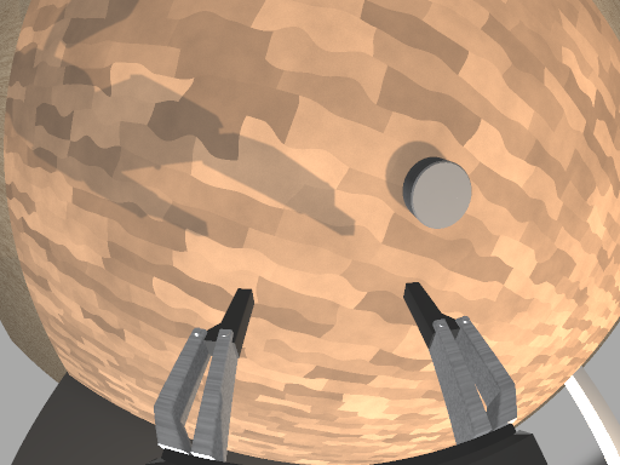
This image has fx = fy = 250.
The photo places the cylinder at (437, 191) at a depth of 15.5 cm.
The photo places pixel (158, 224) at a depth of 19.1 cm.
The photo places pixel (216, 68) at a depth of 14.2 cm.
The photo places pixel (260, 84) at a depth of 14.8 cm.
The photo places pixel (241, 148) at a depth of 16.6 cm.
